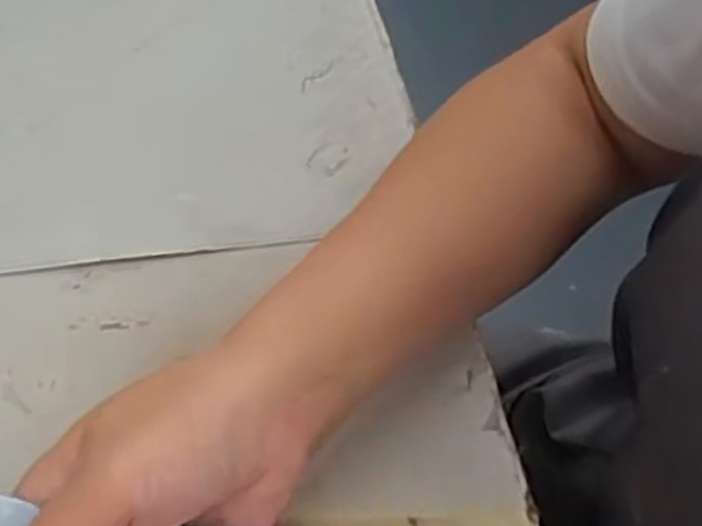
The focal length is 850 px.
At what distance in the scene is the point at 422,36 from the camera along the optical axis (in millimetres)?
2046

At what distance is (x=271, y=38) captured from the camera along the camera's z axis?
475mm

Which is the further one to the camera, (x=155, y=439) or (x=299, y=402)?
(x=299, y=402)

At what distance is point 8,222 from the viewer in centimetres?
39.5

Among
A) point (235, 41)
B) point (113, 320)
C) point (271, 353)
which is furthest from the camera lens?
point (235, 41)

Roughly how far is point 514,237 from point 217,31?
0.219m

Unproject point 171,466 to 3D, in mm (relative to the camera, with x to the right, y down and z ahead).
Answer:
(-53, 58, 249)

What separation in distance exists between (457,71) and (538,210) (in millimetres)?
1813

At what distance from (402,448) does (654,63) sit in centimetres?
17.7

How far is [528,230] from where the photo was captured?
36.2 cm

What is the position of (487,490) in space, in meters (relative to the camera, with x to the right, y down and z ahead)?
(0.050, 0.088, 0.363)

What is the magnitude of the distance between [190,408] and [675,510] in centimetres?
15.0

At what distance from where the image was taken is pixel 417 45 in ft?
6.696

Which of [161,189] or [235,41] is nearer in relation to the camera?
[161,189]

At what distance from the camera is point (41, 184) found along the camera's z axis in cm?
40.7

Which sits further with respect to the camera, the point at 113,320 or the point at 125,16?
the point at 125,16

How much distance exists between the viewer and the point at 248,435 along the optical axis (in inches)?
10.43

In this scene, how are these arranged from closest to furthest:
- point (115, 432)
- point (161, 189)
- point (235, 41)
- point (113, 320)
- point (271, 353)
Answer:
point (115, 432), point (271, 353), point (113, 320), point (161, 189), point (235, 41)

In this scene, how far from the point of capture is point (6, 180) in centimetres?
40.7

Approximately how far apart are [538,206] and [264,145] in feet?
0.475

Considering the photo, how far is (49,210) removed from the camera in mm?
401

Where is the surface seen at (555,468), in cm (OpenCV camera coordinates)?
(9.3, 9.6, 44.3)

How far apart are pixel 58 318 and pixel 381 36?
0.815 feet
